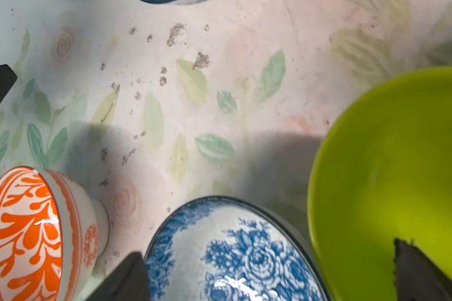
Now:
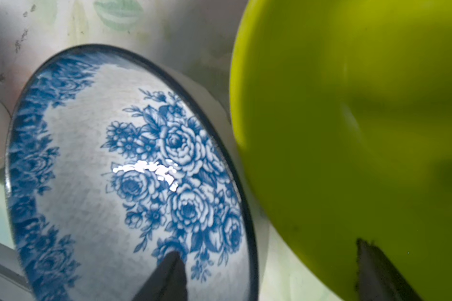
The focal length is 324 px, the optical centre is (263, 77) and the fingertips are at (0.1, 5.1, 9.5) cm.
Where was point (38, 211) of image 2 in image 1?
out of view
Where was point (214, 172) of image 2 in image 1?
[290, 288]
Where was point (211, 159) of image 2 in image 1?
[287, 277]
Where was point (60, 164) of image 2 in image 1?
[173, 273]
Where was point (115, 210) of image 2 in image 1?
out of view
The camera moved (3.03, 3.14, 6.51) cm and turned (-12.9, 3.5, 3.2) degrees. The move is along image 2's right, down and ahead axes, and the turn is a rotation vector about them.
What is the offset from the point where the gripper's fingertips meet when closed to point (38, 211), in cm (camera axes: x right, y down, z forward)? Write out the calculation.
Same point in image 1: out of view, so can't triangulate
Depth ≈ 14.4 cm
Right of the camera ≈ -10.1 cm
Down from the camera ≈ 5.6 cm
Offset = (right, down, depth) - fingertips = (-10.1, 5.6, 14.4) - (0.1, 5.1, 9.5) = (-10.2, 0.5, 4.9) cm
Between the fingers? no
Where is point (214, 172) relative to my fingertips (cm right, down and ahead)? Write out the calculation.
Same point in image 1: (290, 288)
Lens distortion: small
Without the rotation = (290, 288) rotated by (12.9, -3.5, -3.2) degrees = (277, 194)
Parallax in x = 277 - 214 = 63 px
Pixels from centre = 277 - 263 = 14 px
Depth = (focal length * move right - pixels from centre * move ahead) / parallax = (324 * 3.03 - 14 * 6.51) / 63 = (981.72 - 91.14) / 63 = 890.58 / 63 = 14.1 cm
Right of the camera ≈ -2.1 cm
Down from the camera ≈ 3.9 cm
Offset = (right, down, depth) - fingertips = (-2.1, 3.9, 14.1) - (0.1, 5.1, 9.5) = (-2.2, -1.2, 4.6) cm
Between the fingers? no
